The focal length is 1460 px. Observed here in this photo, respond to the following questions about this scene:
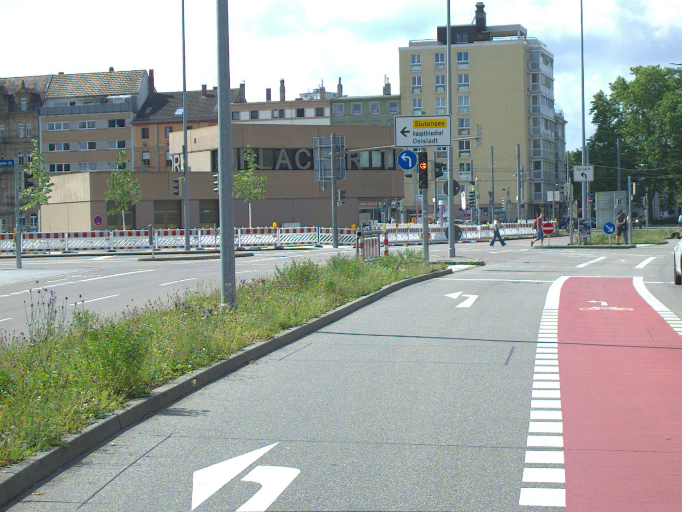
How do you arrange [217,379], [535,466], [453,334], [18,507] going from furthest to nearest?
[453,334] > [217,379] > [535,466] > [18,507]

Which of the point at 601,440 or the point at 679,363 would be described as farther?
the point at 679,363

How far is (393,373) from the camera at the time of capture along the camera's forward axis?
48.2 ft

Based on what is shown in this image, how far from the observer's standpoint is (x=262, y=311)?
19.1 m

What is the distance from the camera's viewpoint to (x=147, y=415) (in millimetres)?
10988

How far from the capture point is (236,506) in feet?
25.9

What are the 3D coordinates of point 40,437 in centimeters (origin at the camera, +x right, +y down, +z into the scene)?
(-184, 111, 897)

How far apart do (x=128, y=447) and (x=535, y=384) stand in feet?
17.1

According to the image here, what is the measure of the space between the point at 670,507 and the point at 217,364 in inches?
270

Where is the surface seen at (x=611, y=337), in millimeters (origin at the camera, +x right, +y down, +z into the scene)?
(3515, 1051, 19034)

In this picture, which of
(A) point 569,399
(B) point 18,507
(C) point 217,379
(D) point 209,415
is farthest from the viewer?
(C) point 217,379

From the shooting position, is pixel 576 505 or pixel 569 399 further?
pixel 569 399

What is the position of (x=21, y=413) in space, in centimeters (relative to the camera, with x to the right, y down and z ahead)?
(-215, 105, 980)

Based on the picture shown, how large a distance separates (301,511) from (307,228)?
7222 cm

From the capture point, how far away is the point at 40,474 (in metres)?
8.27

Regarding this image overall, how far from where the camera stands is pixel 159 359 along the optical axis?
1176 cm

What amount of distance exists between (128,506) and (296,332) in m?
10.3

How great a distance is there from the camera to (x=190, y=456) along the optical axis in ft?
31.2

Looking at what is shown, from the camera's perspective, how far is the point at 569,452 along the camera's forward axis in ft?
32.2

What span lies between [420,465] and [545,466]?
793 mm

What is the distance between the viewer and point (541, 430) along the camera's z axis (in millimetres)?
10790

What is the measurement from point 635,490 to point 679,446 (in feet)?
5.83
